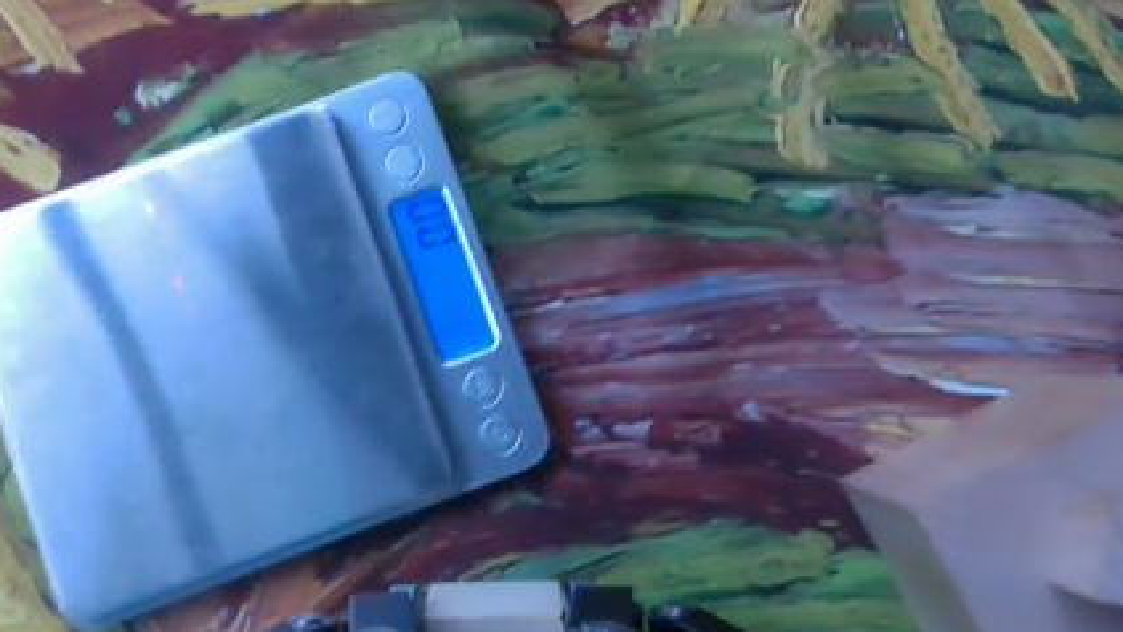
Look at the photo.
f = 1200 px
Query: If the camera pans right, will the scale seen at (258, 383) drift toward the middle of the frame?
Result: no
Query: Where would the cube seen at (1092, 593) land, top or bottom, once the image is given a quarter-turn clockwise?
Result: bottom
